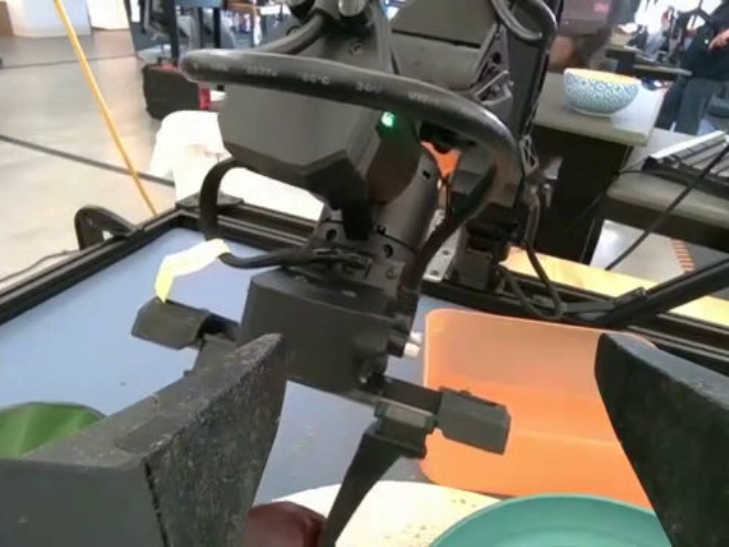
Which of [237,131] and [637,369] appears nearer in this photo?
[637,369]

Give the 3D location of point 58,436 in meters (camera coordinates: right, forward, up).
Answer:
(-0.133, 0.220, -0.071)

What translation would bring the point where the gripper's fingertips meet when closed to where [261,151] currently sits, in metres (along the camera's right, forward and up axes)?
(-0.053, 0.064, 0.062)

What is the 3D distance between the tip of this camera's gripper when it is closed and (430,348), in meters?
0.263

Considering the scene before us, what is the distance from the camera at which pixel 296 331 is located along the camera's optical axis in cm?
19.0

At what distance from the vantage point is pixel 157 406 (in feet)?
0.240

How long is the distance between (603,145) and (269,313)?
0.693 meters

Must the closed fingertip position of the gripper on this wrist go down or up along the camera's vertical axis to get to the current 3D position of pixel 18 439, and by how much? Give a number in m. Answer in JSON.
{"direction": "down", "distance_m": 0.050}

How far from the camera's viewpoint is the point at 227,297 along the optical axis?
0.502m

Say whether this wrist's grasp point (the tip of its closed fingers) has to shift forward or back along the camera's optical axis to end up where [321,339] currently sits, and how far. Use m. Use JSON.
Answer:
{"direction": "forward", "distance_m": 0.079}

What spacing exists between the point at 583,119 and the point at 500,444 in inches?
26.03

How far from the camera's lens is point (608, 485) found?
0.967ft

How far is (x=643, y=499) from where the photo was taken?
292 millimetres

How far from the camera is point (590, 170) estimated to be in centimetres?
74.4

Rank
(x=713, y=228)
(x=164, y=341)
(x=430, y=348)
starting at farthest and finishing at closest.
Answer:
(x=713, y=228), (x=430, y=348), (x=164, y=341)

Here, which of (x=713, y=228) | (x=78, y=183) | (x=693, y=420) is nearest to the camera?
(x=693, y=420)

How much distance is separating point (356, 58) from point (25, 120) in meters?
4.404

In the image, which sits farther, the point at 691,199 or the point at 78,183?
the point at 78,183

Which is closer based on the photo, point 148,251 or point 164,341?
point 164,341

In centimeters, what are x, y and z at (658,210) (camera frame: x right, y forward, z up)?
(43.6, 69.8, 9.4)

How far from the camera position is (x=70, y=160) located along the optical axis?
10.364 feet

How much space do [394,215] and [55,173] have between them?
10.893 feet

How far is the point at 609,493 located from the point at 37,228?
2.727 metres

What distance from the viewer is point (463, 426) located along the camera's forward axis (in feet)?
0.722

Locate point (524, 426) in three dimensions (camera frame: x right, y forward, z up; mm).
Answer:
(127, 380, -121)

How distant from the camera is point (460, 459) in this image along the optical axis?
12.18 inches

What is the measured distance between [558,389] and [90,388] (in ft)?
1.214
